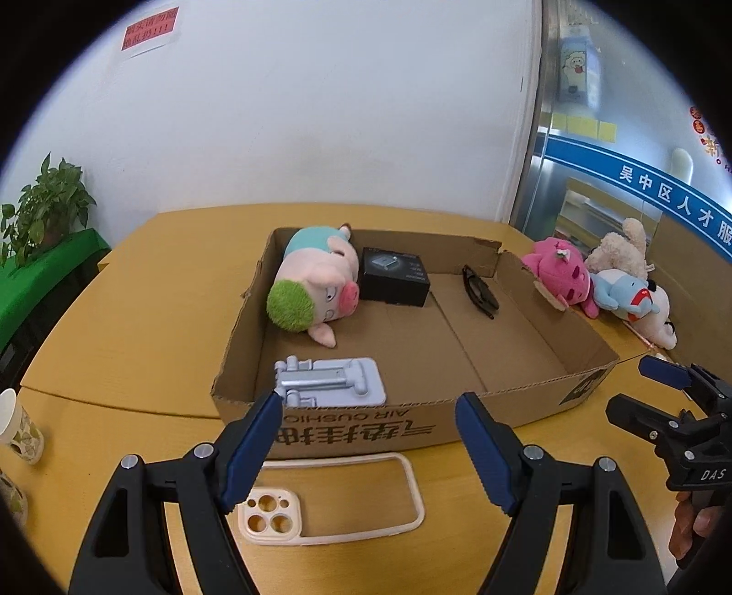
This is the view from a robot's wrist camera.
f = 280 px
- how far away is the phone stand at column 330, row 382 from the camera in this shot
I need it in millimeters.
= 259
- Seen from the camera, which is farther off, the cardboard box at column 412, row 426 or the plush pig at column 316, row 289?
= plush pig
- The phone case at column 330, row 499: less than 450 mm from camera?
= Yes.
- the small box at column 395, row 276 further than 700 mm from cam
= No.
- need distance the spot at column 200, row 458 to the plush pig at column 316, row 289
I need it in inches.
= 9.7
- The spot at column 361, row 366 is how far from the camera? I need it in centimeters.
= 28.1
